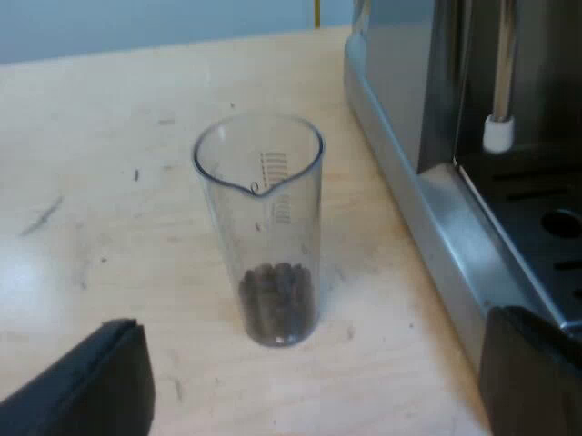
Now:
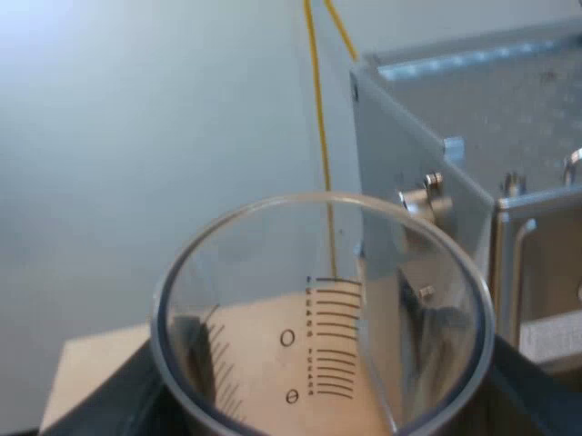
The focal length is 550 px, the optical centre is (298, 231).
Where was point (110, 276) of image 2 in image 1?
[42, 50]
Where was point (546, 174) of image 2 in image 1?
out of view
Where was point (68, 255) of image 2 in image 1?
out of view
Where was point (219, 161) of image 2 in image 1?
out of view
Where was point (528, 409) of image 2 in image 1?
on the gripper
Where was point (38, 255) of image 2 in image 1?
out of view
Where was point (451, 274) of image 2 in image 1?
moved
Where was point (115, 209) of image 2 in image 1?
out of view
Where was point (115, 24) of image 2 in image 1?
out of view
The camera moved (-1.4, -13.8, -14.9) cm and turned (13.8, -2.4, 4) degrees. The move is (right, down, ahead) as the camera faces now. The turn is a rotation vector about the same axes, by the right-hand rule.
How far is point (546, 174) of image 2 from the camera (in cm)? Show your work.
In image 1: out of view, so can't triangulate
Depth by eye ~ 23.3 cm
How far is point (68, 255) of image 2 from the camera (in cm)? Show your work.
In image 1: out of view, so can't triangulate
Depth by eye ~ 111.9 cm
